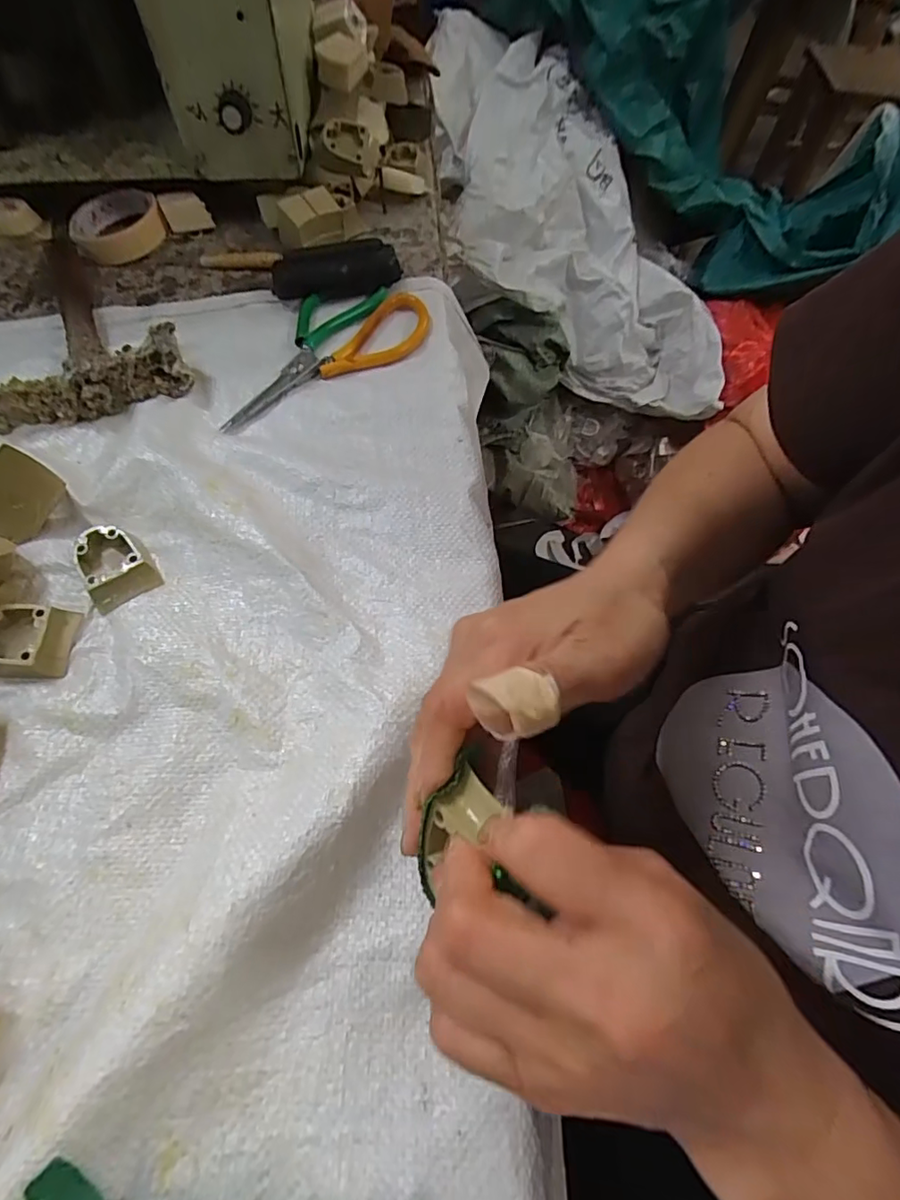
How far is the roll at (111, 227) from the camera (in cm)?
51.1
